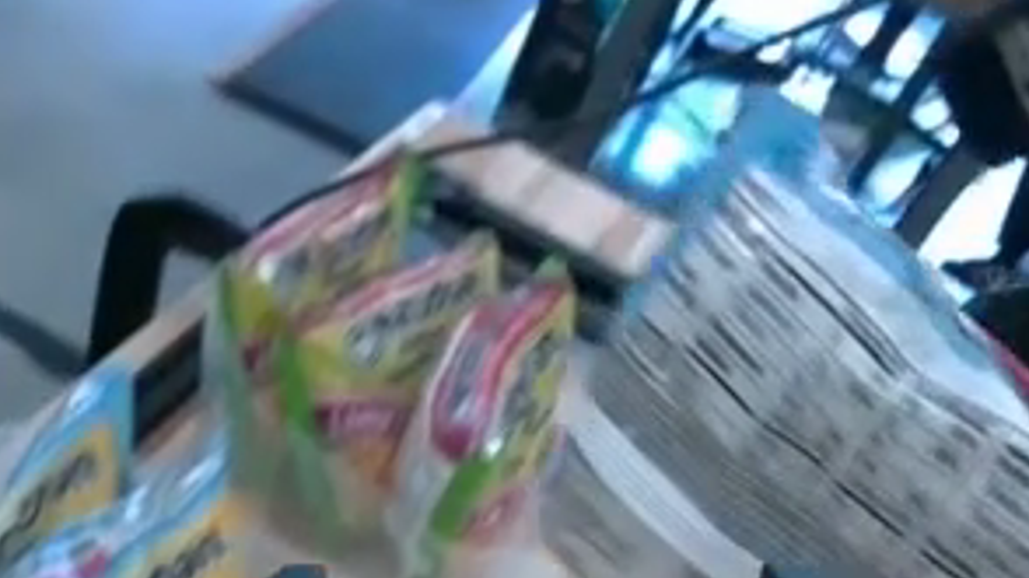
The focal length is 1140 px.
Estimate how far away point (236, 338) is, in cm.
49.1
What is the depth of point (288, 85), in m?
2.495
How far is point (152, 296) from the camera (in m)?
0.626
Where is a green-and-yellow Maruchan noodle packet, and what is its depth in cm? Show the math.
Position in the image: (362, 352)
Opposite edges: (295, 333), (418, 393)
Apparent span = √((418 - 295)² + (393 - 333)²) = 137 px
Real span ≈ 5.7 cm
Distance = focal length × real span / apparent span = 1140 × 5.7 / 137 = 47.4 cm
